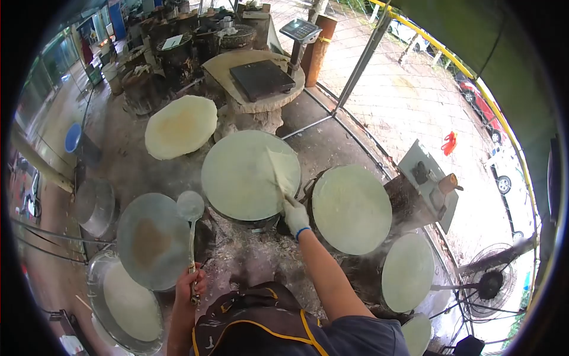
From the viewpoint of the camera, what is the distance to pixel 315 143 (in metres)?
1.841

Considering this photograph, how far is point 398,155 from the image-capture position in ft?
7.116

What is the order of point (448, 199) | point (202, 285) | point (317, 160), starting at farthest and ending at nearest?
point (317, 160), point (448, 199), point (202, 285)

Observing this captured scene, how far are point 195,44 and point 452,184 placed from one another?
275.2 centimetres

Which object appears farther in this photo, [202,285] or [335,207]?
[335,207]

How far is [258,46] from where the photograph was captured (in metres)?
1.954

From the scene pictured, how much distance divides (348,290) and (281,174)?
1.606ft

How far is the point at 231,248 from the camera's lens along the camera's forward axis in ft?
4.331

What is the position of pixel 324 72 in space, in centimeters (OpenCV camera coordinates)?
(69.9, -197.1, 284.8)

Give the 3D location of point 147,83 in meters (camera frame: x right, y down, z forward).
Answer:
(-1.359, -0.953, 1.207)

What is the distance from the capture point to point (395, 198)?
90.1 cm

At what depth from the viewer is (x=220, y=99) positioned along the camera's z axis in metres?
1.957

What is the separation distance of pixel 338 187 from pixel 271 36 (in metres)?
2.423

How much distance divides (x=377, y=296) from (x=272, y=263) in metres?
0.864

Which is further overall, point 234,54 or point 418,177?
point 234,54

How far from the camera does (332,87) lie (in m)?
2.579

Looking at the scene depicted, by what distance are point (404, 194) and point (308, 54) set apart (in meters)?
2.094

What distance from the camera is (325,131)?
1.944 metres

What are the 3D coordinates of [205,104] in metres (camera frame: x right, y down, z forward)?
(-0.372, -0.352, 0.730)

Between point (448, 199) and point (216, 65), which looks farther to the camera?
point (216, 65)

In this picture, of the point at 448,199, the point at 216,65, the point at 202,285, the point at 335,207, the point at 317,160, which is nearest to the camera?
the point at 202,285

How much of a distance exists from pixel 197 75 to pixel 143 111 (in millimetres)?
775

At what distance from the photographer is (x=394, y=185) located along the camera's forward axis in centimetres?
94.6
